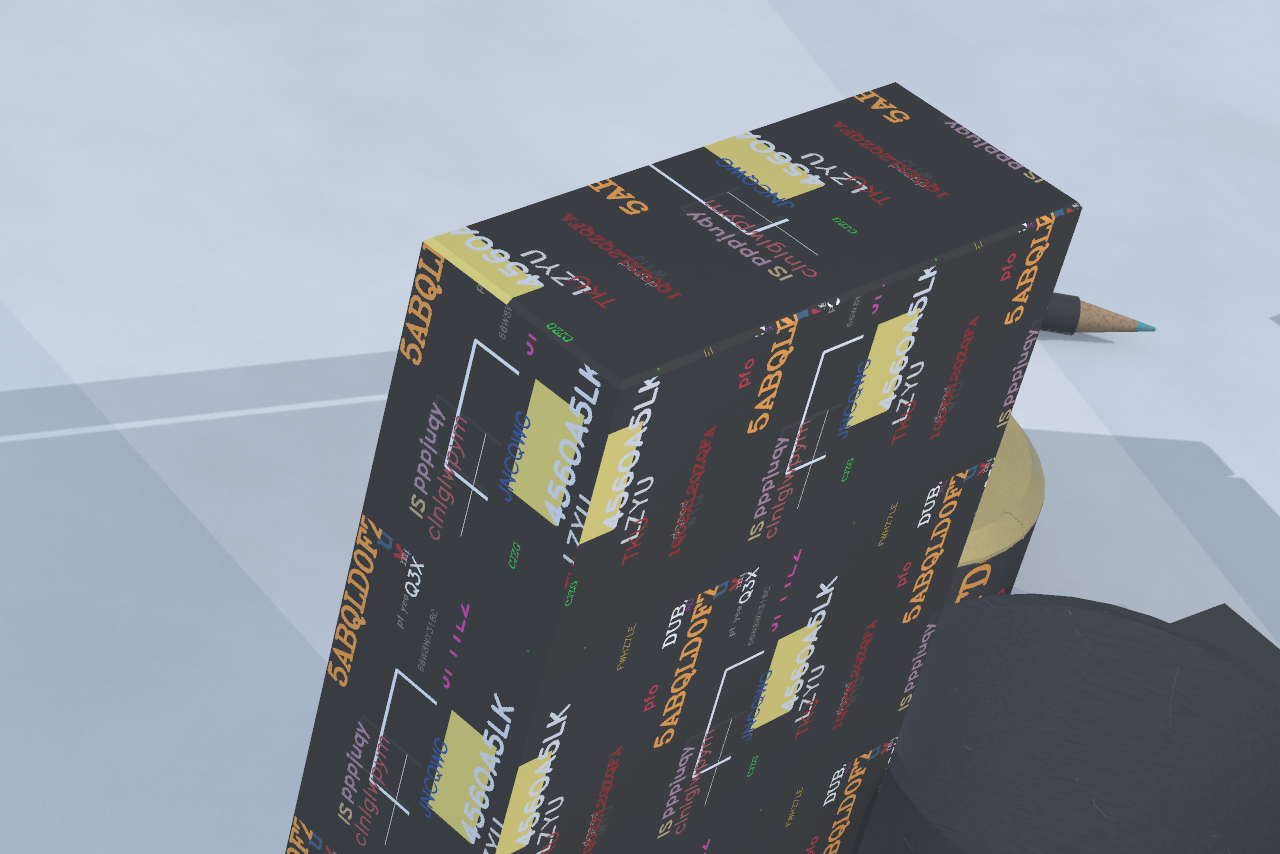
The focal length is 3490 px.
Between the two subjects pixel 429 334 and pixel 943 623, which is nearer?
pixel 429 334

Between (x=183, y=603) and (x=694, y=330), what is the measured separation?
26.4cm

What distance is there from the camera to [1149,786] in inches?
23.99

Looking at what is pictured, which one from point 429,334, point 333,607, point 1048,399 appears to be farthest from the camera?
point 1048,399

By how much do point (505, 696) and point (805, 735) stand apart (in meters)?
0.076

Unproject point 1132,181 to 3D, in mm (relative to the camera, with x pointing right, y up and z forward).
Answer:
(129, 64, 913)

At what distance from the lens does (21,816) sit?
2.049 feet

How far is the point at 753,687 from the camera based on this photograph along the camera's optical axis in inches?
19.75

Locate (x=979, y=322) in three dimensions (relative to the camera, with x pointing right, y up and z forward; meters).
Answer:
(0.048, 0.015, 0.490)

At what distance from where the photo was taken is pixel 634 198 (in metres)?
0.466

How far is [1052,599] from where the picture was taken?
0.599 meters

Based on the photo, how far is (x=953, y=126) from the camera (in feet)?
1.649

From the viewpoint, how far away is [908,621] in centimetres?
52.8

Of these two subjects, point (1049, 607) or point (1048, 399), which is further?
point (1048, 399)

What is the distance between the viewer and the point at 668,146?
873mm

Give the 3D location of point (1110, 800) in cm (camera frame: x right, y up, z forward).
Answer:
(8.3, -6.6, 61.3)

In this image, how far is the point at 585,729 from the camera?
0.471 meters

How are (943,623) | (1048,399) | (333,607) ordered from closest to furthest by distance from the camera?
(943,623)
(333,607)
(1048,399)

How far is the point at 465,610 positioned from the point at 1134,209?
0.471 m

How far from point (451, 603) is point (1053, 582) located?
314 mm

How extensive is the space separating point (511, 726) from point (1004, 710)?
0.165 meters

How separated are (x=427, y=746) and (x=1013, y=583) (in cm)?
27.4
